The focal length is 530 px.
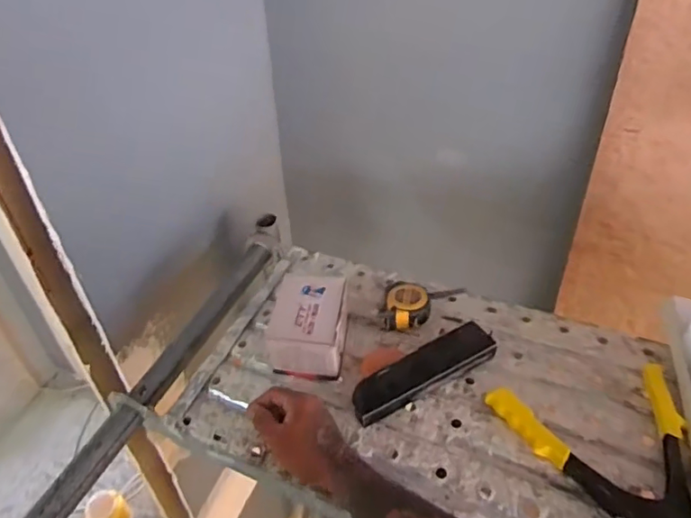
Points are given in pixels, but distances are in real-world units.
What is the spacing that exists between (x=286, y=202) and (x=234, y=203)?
0.185 m

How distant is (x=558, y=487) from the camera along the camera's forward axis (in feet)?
2.129

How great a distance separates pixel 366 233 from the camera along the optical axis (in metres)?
1.169

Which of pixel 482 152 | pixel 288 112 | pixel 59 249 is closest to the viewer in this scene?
pixel 59 249

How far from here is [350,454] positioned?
0.602m

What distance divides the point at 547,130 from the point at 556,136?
0.062 ft

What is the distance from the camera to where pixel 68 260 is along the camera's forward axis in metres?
0.717

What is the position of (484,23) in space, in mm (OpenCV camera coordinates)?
(242, -419, 927)

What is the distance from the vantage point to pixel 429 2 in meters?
0.931

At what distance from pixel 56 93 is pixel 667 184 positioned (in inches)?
35.25

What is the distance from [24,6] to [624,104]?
820 millimetres

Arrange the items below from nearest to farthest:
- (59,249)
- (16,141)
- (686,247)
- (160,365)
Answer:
(16,141), (59,249), (160,365), (686,247)

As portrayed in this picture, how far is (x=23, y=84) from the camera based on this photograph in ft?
1.904

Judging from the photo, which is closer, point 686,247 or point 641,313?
point 686,247

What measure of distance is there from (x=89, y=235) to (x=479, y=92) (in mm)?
709

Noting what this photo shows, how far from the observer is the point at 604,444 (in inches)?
27.03

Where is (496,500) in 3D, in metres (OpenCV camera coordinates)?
(0.164, 0.263, 0.634)

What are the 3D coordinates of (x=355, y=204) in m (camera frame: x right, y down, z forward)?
(0.017, -0.124, 1.169)

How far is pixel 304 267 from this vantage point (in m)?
0.945

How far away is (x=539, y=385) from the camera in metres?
0.743

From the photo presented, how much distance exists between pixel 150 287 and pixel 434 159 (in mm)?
578

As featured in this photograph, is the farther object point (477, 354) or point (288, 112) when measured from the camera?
point (288, 112)

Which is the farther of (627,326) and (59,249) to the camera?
(627,326)
